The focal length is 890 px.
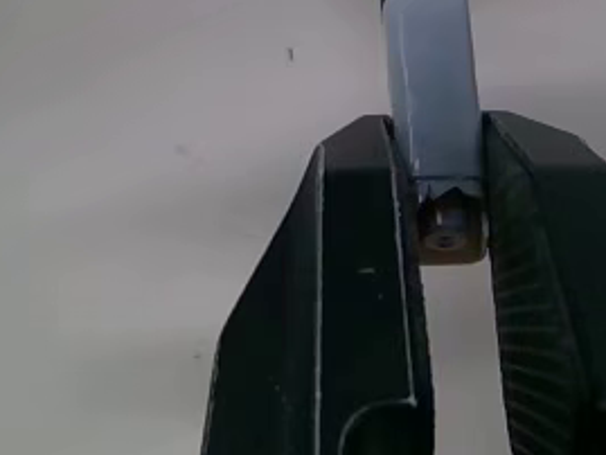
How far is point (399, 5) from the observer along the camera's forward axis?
100mm

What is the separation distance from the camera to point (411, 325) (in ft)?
0.22

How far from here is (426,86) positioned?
9.6 cm

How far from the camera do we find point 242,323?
0.07 m

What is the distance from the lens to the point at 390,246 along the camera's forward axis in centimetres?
7.2

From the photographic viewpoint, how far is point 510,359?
0.08m

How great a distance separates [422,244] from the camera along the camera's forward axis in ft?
0.31

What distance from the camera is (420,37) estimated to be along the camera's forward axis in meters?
0.10
